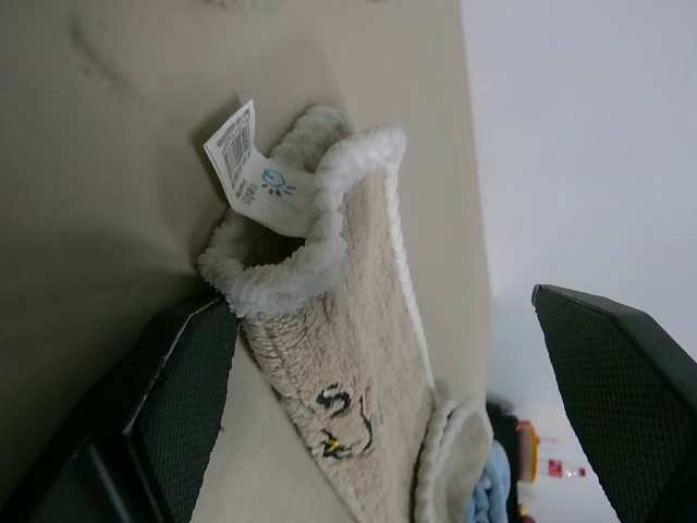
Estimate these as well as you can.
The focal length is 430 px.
the surface at (159, 397) distance from the surface at (623, 347) = 7.2 centimeters.
range to the surface at (680, 471) = 5.9 centimeters.
camera proximity the surface at (209, 175) vs the surface at (623, 347) = The surface at (623, 347).
